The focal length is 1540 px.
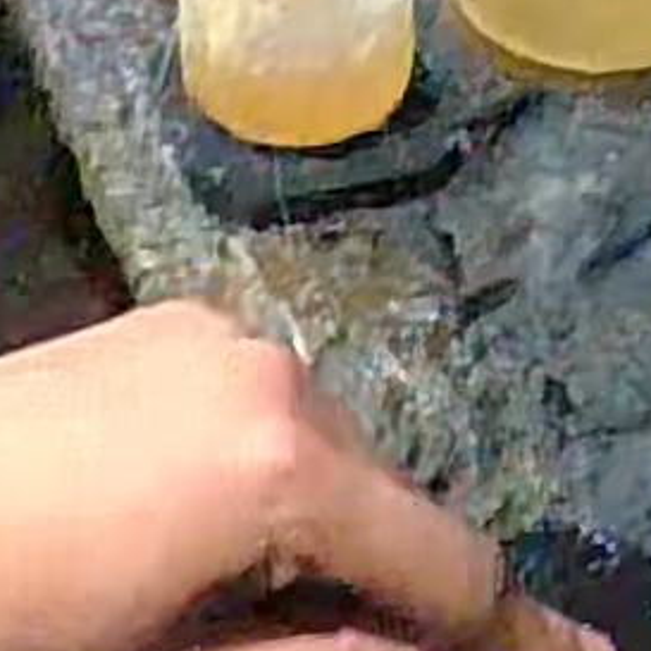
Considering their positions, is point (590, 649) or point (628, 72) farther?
point (628, 72)

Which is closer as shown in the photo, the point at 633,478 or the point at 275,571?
the point at 275,571

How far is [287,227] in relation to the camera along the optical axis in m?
0.446

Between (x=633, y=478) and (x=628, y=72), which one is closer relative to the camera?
(x=633, y=478)

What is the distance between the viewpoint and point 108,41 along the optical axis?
0.516 meters

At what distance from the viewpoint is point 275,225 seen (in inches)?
17.58

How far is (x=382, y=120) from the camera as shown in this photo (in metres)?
0.449

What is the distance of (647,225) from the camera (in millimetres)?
444

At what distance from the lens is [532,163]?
0.461 meters

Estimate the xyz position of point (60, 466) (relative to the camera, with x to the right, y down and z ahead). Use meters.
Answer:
(-0.049, 0.026, 0.285)

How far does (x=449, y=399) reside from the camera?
40.1 centimetres

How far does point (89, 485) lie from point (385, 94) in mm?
194

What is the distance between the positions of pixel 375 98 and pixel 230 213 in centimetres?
5.4

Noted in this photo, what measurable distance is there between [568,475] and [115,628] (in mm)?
141

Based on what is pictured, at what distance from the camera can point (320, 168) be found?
450mm

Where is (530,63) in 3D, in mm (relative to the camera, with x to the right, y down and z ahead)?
(65, -83, 488)

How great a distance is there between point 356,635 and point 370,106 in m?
0.188

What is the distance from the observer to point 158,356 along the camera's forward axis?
0.302m

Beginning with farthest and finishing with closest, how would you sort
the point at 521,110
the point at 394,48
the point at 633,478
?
the point at 521,110
the point at 394,48
the point at 633,478

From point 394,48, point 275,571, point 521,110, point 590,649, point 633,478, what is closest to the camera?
point 275,571

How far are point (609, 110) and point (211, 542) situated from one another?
249 millimetres

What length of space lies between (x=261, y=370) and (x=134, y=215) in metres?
0.177

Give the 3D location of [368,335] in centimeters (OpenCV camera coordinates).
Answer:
(1.2, 0.3, 41.7)
